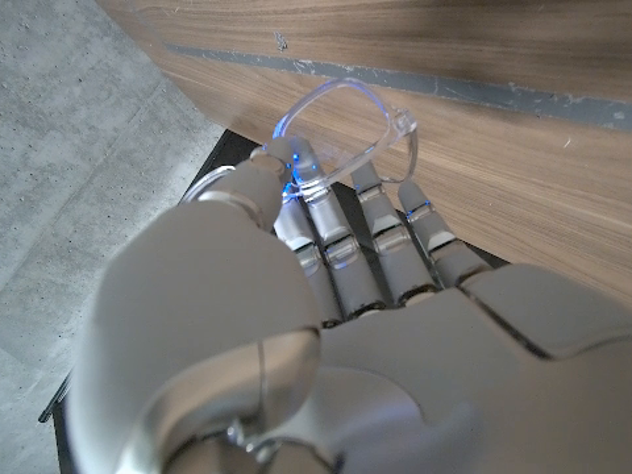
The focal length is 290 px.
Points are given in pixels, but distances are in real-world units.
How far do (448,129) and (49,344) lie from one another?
3.675 ft

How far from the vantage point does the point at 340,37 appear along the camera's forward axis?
26.3 cm

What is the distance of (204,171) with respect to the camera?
36.02 inches

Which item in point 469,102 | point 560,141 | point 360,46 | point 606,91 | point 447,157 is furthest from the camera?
point 447,157

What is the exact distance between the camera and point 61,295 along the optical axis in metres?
0.836

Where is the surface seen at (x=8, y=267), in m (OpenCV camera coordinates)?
(-0.743, 0.070, 0.745)

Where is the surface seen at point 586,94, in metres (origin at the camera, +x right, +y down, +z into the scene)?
(0.157, -0.076, 0.165)

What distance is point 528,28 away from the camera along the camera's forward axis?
0.159 m

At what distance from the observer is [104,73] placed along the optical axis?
0.729 metres

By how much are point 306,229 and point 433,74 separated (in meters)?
0.177

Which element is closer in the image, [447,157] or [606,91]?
[606,91]

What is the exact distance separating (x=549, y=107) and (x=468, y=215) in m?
0.185

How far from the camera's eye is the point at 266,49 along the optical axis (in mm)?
359

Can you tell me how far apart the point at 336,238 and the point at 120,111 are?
86.9cm

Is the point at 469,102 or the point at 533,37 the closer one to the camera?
the point at 533,37

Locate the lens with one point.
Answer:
(349, 125)

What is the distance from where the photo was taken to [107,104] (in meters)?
0.753

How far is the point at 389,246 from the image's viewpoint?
0.121 metres
